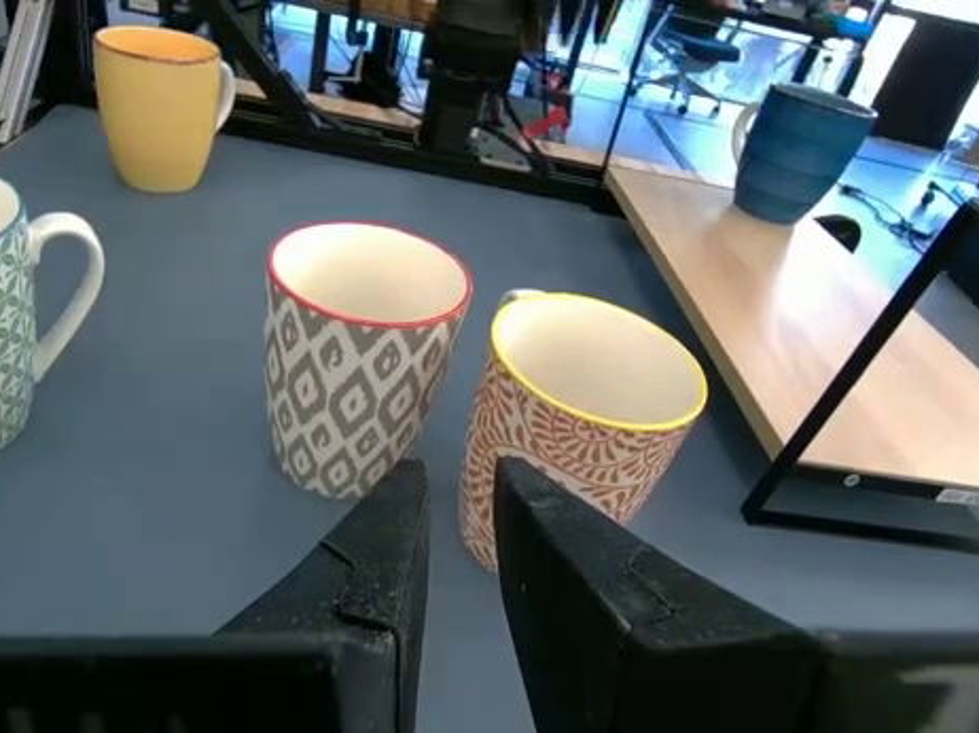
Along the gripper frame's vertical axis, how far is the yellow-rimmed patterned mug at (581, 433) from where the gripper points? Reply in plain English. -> Shift 4.0 cm down.
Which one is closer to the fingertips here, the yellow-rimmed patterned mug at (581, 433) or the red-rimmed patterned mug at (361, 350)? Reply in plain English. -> The yellow-rimmed patterned mug is the closer one.
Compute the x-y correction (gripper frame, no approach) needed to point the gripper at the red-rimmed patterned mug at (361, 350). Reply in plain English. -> The gripper should go 2.9 cm left and 2.2 cm down.
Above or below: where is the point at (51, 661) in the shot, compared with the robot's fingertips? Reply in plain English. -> In the shot, the point at (51, 661) is below the robot's fingertips.
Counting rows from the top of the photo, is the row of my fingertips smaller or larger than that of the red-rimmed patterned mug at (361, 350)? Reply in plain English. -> The row number is larger for the fingertips.
